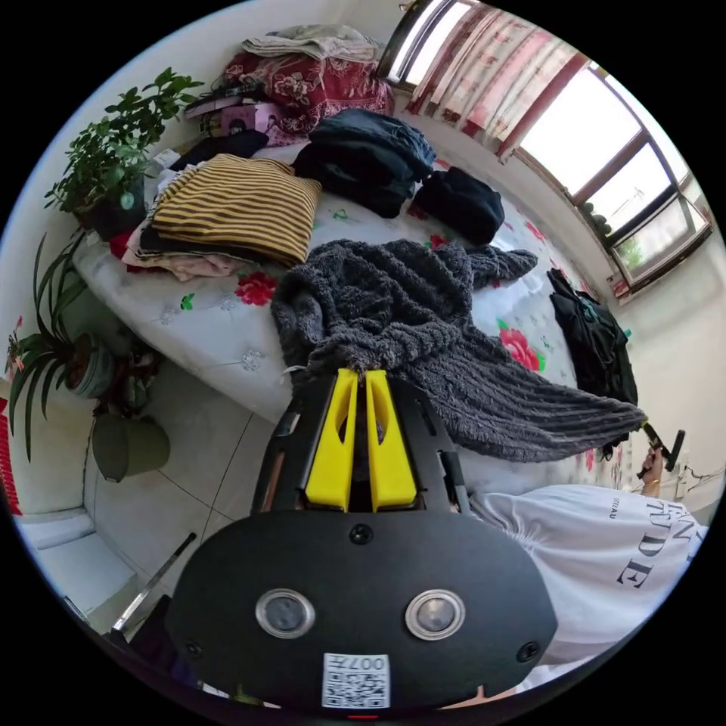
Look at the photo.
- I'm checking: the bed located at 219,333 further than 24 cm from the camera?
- Yes
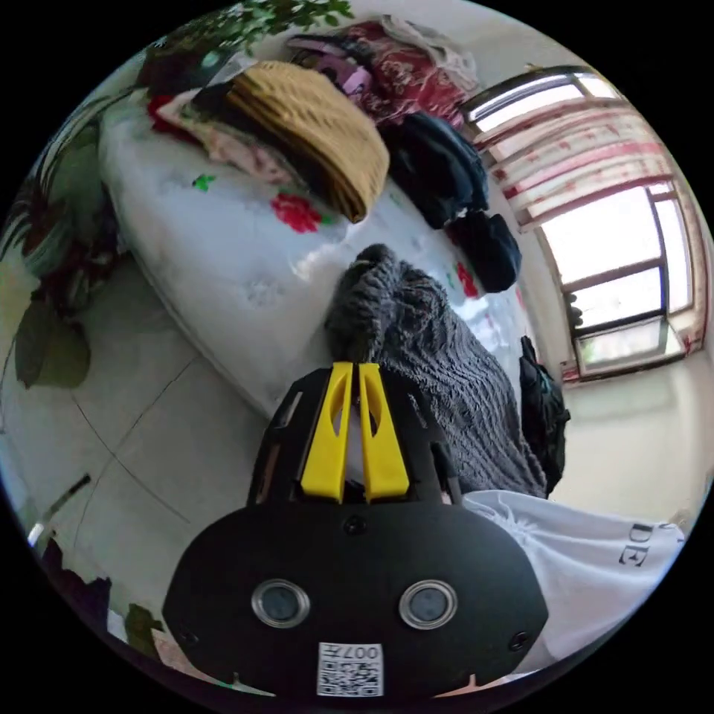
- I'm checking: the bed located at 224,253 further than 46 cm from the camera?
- No
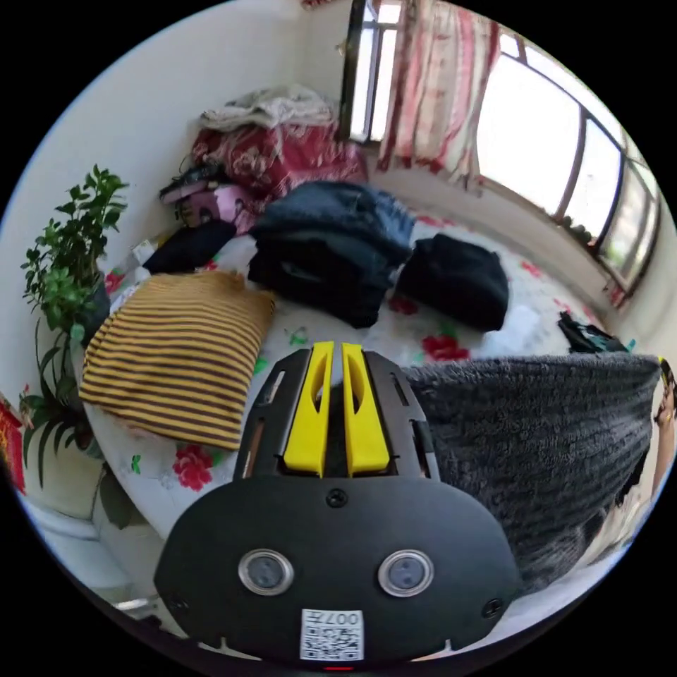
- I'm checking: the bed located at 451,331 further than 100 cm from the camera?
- No
